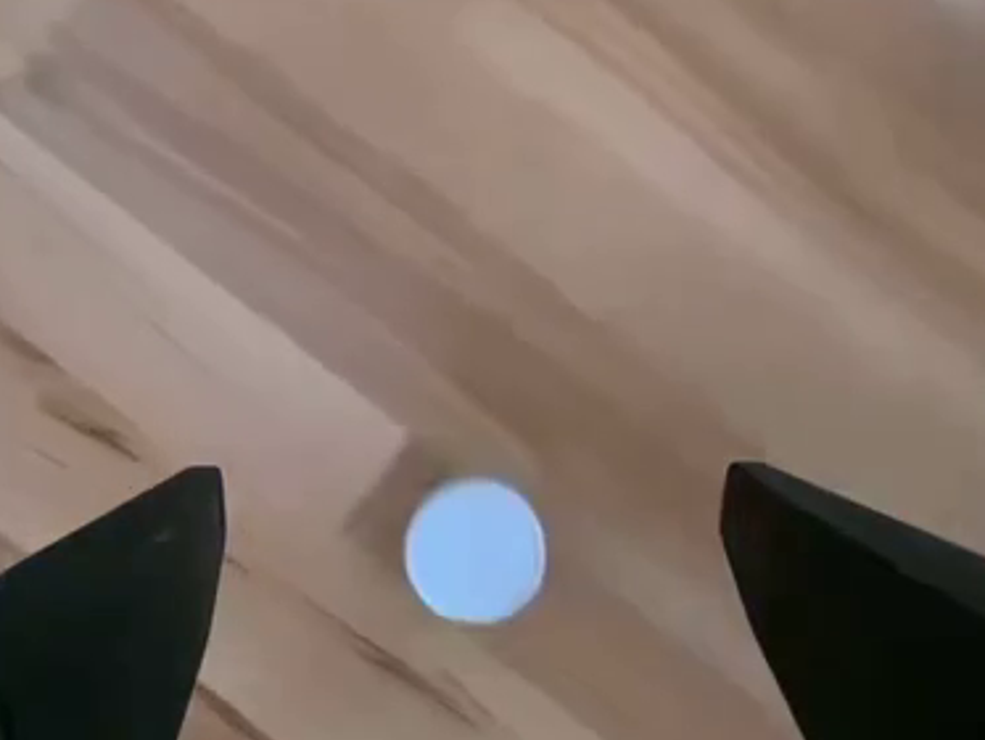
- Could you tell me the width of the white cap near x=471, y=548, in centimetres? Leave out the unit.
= 2.7
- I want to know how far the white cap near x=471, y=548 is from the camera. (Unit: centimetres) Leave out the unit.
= 15.7
